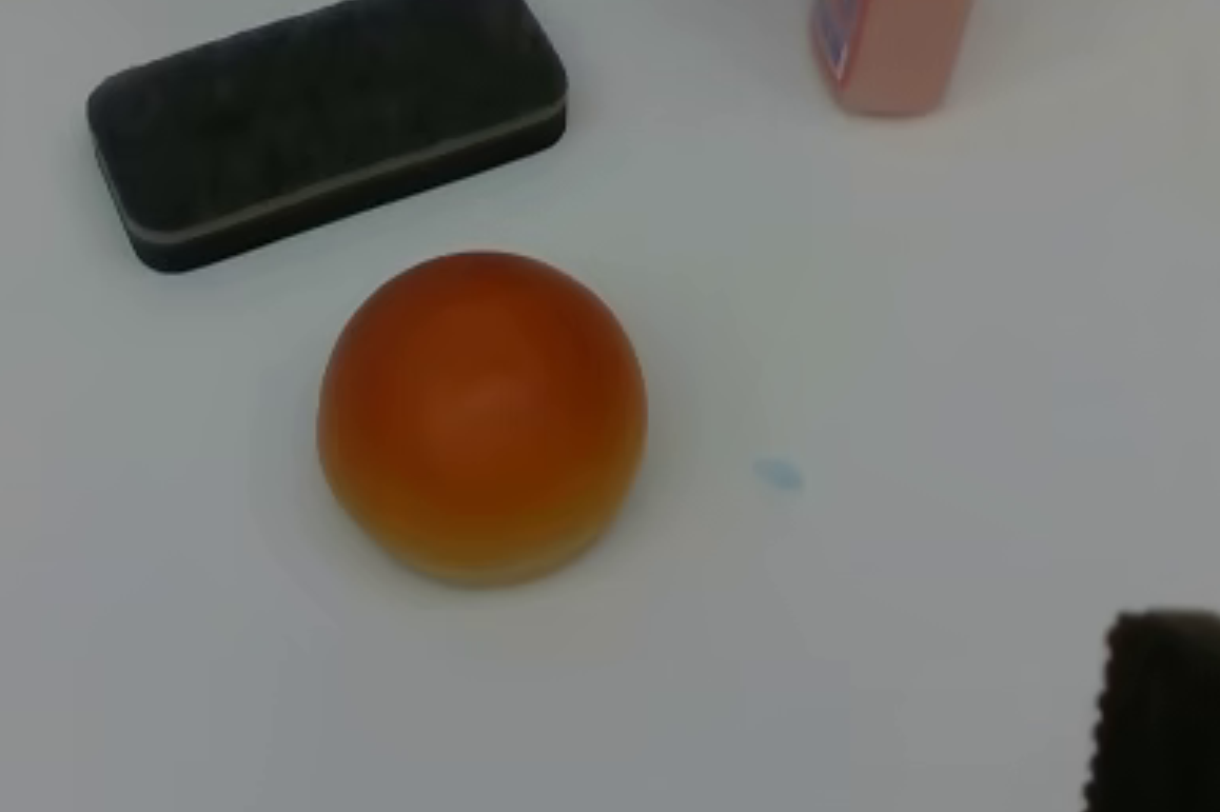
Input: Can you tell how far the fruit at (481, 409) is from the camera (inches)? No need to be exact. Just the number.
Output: 15
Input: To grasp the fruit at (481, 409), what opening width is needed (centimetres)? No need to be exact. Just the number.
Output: 7
